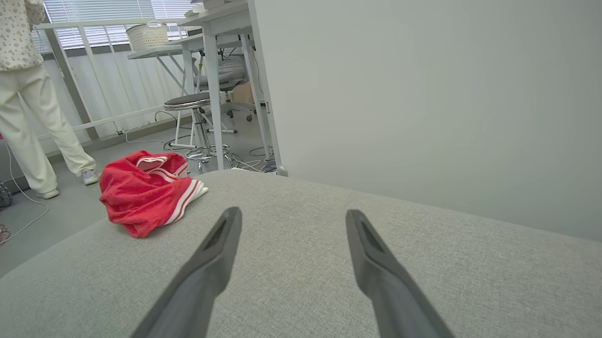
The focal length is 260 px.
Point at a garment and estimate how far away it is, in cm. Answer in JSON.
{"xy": [148, 187], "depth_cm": 41.1}
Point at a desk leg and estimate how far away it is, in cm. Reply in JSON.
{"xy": [210, 38], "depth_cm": 106.7}
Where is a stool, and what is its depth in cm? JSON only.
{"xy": [190, 102], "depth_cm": 136.9}
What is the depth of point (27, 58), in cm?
147.0
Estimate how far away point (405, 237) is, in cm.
30.5
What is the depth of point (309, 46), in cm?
62.2
